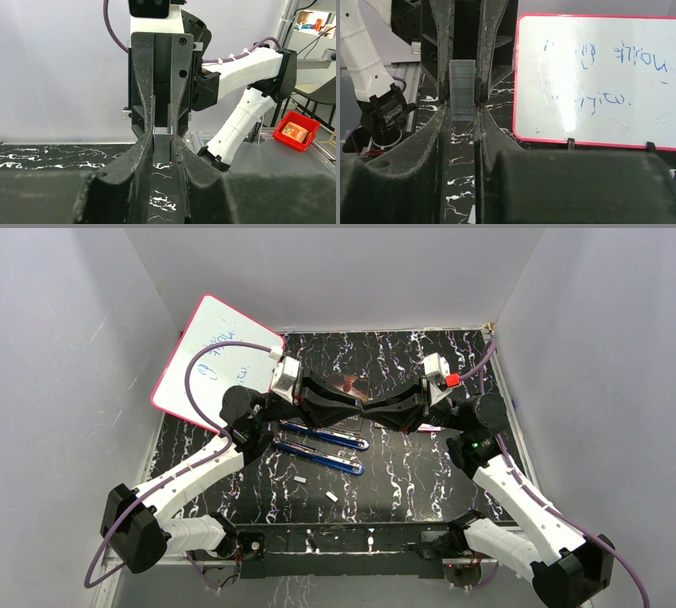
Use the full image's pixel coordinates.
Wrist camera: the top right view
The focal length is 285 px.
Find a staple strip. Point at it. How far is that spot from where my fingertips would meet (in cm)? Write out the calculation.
Where the fingertips would meet: at (462, 110), depth ≈ 14.9 cm
Staple strip: at (464, 88), depth ≈ 13.9 cm
Forward = object depth - fingertip depth = 13.9 - 14.9 = -1.0 cm
Right of the fingertips ≈ 0.1 cm
Down from the fingertips ≈ -1.2 cm
Distance = √(forward² + right² + down²) = √((-1.0)² + 0.1² + (-1.2)²) = 1.6 cm
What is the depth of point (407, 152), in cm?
8.3
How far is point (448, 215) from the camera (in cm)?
50.0
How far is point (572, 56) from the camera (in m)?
0.637
